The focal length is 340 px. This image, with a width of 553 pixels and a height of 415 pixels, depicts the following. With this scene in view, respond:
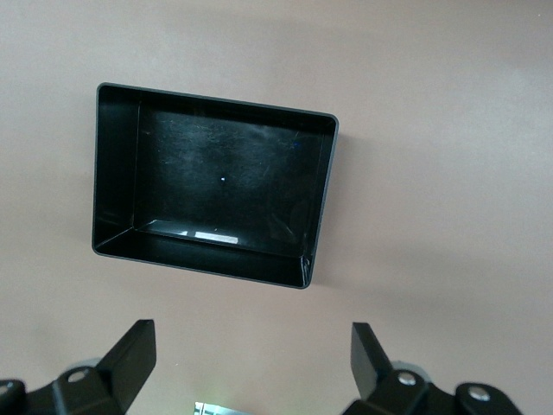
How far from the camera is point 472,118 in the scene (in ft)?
1.677

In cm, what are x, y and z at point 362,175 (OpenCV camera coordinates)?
(13.5, -5.4, 53.9)

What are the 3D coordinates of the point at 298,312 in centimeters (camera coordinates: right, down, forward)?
(3.5, 18.4, 59.4)

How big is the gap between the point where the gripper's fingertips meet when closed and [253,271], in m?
0.328

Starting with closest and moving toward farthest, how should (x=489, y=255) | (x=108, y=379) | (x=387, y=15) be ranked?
(x=108, y=379), (x=387, y=15), (x=489, y=255)

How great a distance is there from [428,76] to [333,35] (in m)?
0.156

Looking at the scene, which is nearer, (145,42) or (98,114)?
(98,114)

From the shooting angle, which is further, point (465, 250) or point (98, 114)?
point (465, 250)

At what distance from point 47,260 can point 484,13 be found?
0.826 m

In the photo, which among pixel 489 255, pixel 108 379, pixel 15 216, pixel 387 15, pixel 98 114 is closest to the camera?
pixel 108 379

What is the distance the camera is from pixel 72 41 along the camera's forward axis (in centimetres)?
52.7

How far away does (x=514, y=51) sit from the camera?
1.605 ft

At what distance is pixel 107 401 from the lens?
92 mm

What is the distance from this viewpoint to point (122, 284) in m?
0.606

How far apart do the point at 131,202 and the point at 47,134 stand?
18.4 cm

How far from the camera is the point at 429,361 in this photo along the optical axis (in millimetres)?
596

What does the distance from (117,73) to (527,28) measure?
62.3cm

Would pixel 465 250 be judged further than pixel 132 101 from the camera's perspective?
Yes

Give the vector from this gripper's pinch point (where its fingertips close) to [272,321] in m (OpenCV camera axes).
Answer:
(0.000, 0.142, 0.437)

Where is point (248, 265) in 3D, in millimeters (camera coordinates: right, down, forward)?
(-46, 86, 507)

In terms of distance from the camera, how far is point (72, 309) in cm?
62.3

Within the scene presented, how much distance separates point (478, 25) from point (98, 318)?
31.53 inches

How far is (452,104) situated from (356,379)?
19.49 inches

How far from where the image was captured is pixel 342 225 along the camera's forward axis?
55.8cm

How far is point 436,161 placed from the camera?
20.76 inches

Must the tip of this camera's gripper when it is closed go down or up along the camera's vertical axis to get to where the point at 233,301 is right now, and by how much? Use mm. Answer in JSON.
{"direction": "down", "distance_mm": 106}

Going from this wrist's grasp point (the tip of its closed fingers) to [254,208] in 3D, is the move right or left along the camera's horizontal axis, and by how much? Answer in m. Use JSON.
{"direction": "left", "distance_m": 0.029}
